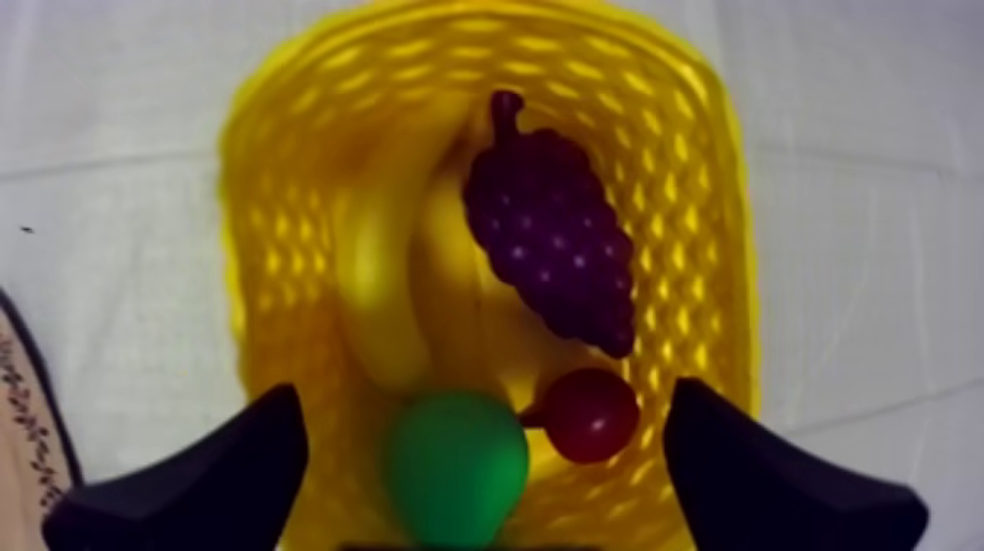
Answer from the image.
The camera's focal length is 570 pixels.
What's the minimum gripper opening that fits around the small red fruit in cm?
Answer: 4.5
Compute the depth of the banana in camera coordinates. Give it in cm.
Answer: 23.1
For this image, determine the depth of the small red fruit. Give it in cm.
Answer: 24.4
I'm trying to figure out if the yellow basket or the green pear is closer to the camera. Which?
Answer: yellow basket
